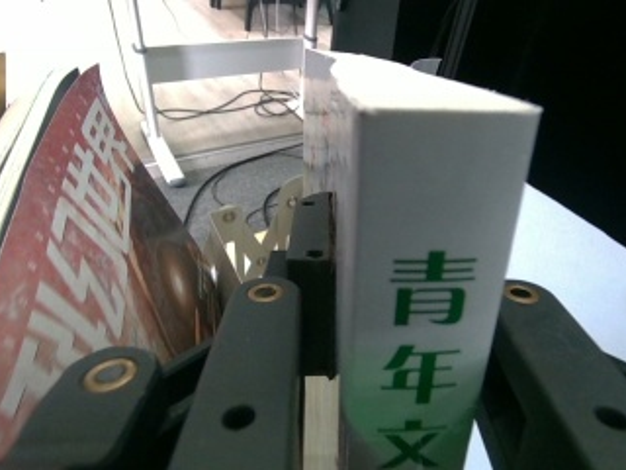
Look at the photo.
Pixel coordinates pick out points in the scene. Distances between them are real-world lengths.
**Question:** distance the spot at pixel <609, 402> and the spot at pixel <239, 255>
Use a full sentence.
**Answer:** The actual distance between the spot at pixel <609, 402> and the spot at pixel <239, 255> is close to 29.7cm.

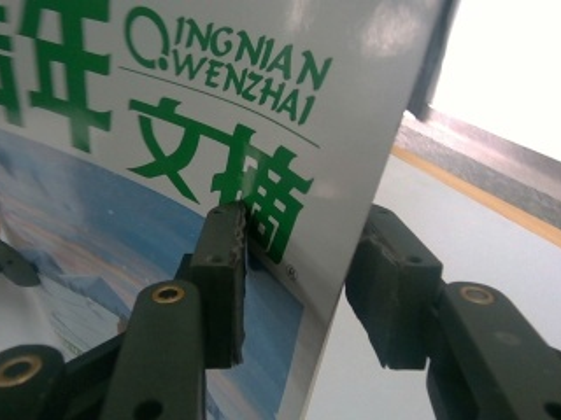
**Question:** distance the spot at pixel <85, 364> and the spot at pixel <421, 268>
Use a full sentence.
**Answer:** The actual distance between the spot at pixel <85, 364> and the spot at pixel <421, 268> is close to 6.2cm.

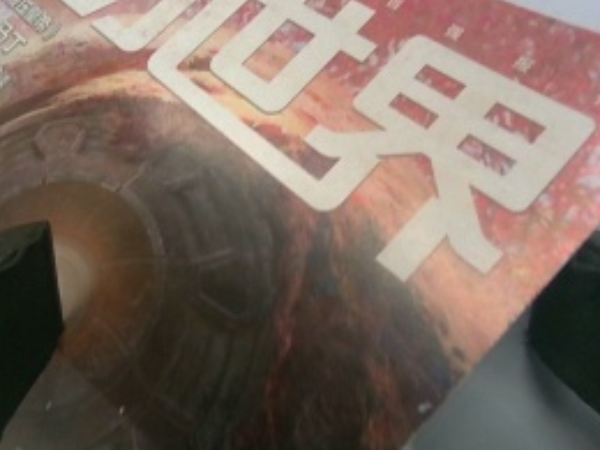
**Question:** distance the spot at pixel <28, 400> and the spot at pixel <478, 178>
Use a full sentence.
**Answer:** The actual distance between the spot at pixel <28, 400> and the spot at pixel <478, 178> is close to 7.9cm.

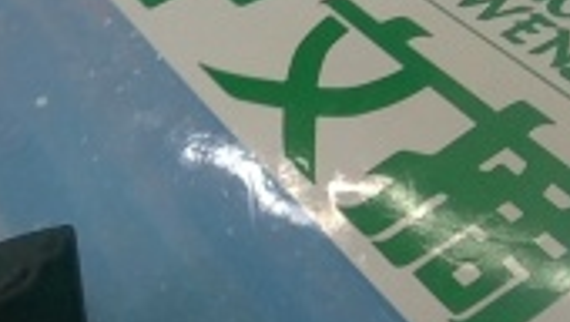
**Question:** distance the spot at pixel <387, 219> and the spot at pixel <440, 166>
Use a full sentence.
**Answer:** The actual distance between the spot at pixel <387, 219> and the spot at pixel <440, 166> is close to 1.1cm.

